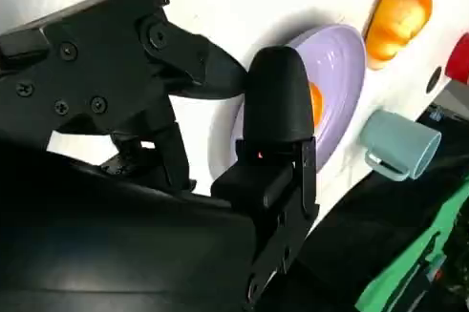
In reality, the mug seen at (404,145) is 11 cm wide.
